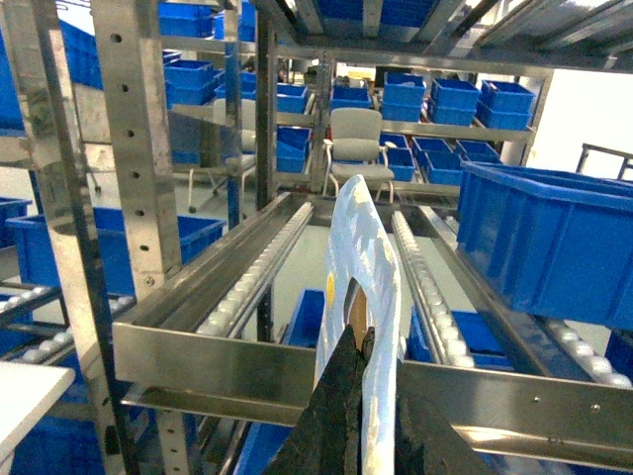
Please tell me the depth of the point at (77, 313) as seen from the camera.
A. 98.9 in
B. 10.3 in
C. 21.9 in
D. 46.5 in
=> C.
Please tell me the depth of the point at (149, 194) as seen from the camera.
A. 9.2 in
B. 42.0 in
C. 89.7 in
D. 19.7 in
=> D.
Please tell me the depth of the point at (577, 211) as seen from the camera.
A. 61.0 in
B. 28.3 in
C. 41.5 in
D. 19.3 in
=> D.
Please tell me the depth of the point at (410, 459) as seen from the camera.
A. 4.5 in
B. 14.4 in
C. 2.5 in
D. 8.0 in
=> C.
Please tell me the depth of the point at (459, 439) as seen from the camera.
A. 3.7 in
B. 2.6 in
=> B.
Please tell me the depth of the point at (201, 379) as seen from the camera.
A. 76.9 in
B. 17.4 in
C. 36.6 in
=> B.
